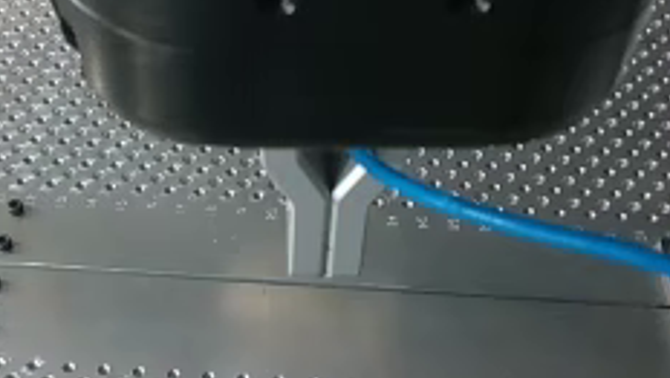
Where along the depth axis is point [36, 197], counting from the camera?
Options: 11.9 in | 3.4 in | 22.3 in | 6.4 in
22.3 in
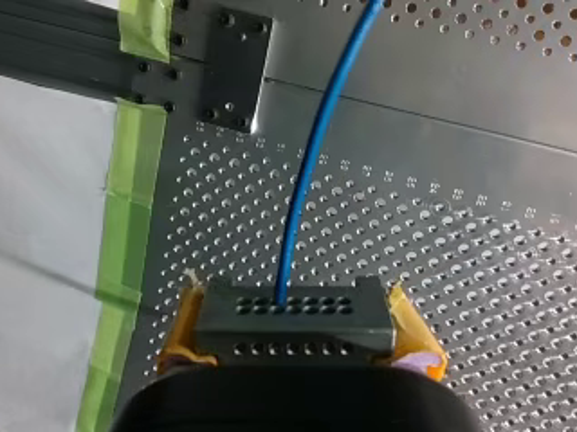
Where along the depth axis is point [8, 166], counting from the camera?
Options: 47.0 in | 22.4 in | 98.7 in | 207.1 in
22.4 in
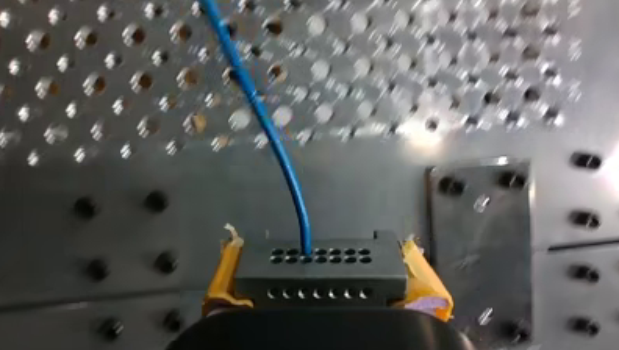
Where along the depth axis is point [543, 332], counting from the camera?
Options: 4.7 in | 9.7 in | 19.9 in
9.7 in
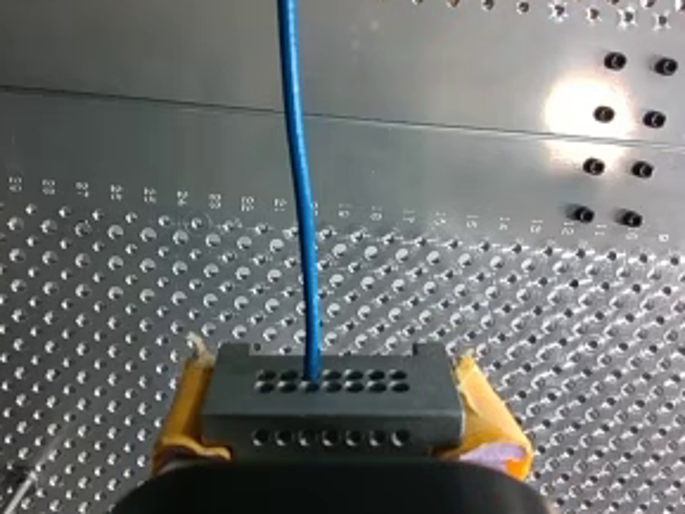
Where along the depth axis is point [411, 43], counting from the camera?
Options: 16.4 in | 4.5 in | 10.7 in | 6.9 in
16.4 in
